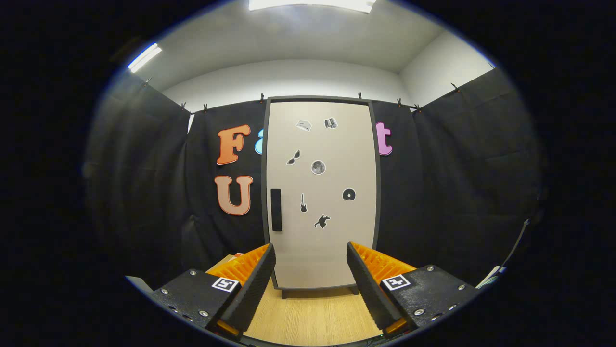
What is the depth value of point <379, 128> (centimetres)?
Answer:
Around 98.2 cm.
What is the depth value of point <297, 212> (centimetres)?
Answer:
Around 43.8 cm.
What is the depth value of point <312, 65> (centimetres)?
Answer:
Around 108.9 cm.
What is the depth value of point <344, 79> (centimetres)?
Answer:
Around 111.1 cm.
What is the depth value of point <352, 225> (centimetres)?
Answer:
Around 44.7 cm.
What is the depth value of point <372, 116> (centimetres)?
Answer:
Around 45.2 cm.
